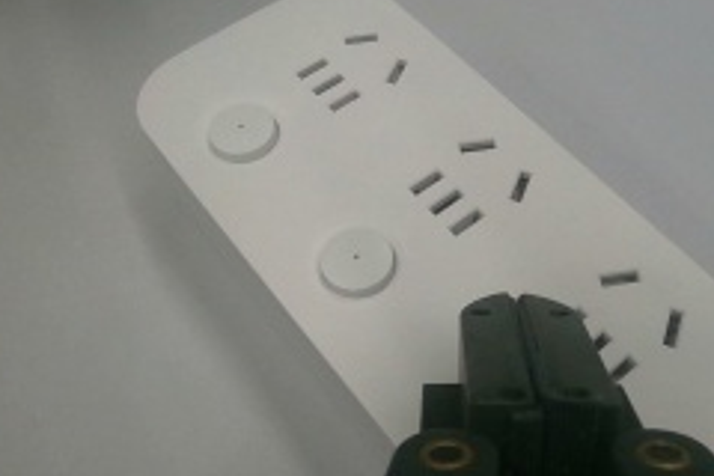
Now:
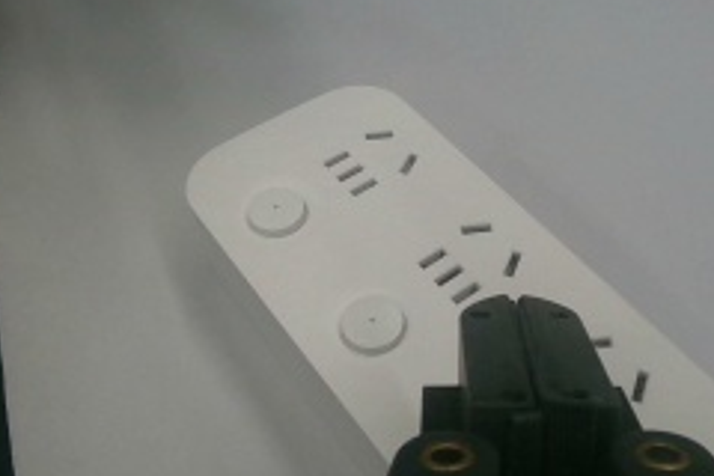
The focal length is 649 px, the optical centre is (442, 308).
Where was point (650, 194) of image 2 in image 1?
[677, 104]
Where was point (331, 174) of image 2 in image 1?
[306, 86]
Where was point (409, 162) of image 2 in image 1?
[396, 69]
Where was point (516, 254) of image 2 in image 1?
[524, 175]
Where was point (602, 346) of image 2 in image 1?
[627, 283]
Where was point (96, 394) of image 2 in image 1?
[54, 347]
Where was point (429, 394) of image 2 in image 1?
on the gripper
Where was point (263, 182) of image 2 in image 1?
[226, 98]
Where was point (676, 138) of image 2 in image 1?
[707, 38]
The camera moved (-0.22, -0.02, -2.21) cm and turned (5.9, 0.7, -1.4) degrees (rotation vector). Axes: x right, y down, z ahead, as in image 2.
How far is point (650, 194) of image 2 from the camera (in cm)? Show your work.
In image 1: (677, 104)
Lens distortion: small
Without the rotation = (677, 104) rotated by (-5.9, -0.7, 1.4) degrees = (666, 182)
Shift in x = 666 - 650 = 16 px
Pixels from centre = 666 - 442 = 224 px
Depth = (focal length * move right - pixels from centre * move ahead) / shift = (649 * (-0.22) - 224 * (-2.21)) / 16 = (-142.78 - (-495.04)) / 16 = 352.26 / 16 = 22.0 cm
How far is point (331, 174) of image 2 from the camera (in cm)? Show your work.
In image 1: (306, 86)
Lens distortion: small
Without the rotation = (306, 86) rotated by (-5.9, -0.7, 1.4) degrees = (306, 155)
Shift in x = 306 - 331 = -25 px
Pixels from centre = 306 - 442 = -136 px
Depth = (focal length * move right - pixels from centre * move ahead) / shift = (649 * (-0.22) - (-136) * (-2.21)) / (-25) = (-142.78 - 300.56) / (-25) = -443.34 / (-25) = 17.7 cm
